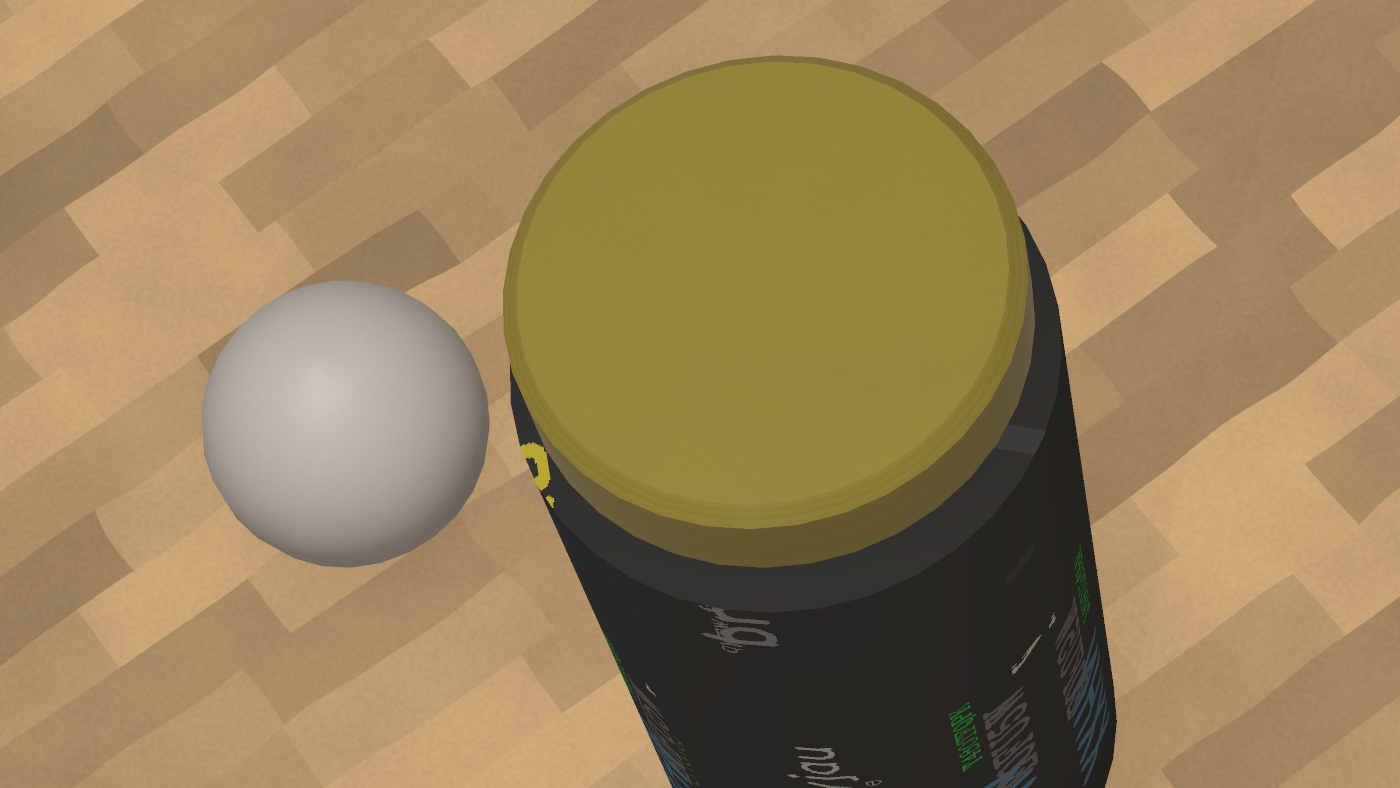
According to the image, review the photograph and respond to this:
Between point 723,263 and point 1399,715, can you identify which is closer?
point 723,263

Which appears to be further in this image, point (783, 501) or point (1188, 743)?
point (1188, 743)

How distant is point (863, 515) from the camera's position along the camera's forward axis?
17.43 inches

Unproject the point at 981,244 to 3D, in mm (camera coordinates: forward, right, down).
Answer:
(450, 32, -17)

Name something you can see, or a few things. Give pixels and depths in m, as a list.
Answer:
- jar [813, 437]: 0.443 m

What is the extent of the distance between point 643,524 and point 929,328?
3.9cm

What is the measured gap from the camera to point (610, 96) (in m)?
0.639

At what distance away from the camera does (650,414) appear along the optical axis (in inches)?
17.59

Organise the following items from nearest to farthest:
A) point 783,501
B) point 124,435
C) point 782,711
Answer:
point 783,501, point 782,711, point 124,435

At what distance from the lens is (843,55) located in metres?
0.636

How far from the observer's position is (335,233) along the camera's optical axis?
2.084 feet

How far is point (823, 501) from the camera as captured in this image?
1.443 feet

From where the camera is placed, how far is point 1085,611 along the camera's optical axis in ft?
1.700

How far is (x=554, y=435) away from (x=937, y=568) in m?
0.047

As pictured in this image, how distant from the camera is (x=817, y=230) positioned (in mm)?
454

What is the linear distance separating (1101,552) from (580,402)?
0.163 metres

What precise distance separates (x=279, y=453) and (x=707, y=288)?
0.140m

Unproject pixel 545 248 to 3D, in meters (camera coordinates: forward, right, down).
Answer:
(0.458, -0.018, -0.017)
